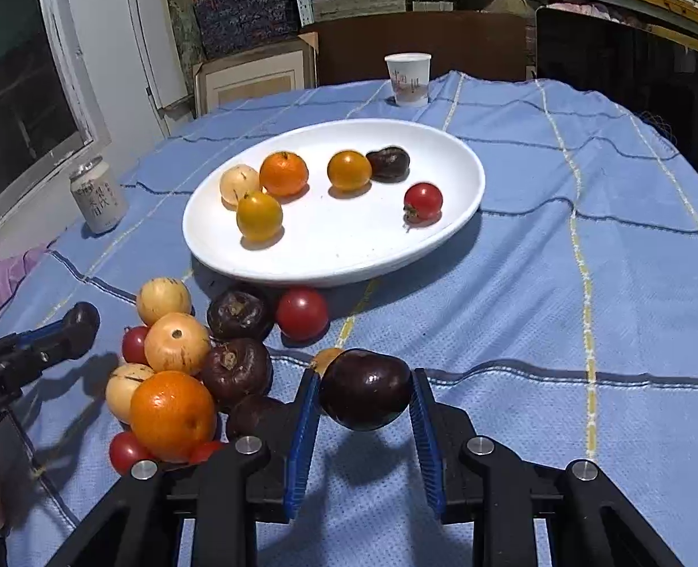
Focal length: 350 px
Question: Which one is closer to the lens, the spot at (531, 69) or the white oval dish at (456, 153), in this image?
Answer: white oval dish at (456, 153)

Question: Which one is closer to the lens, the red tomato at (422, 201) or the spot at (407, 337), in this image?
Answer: spot at (407, 337)

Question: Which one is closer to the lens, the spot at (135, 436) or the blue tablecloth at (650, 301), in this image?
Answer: spot at (135, 436)

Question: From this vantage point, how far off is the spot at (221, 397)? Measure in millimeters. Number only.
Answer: 173

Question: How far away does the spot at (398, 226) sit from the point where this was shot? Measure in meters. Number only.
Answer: 0.267

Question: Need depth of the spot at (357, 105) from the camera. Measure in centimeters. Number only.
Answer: 55.4

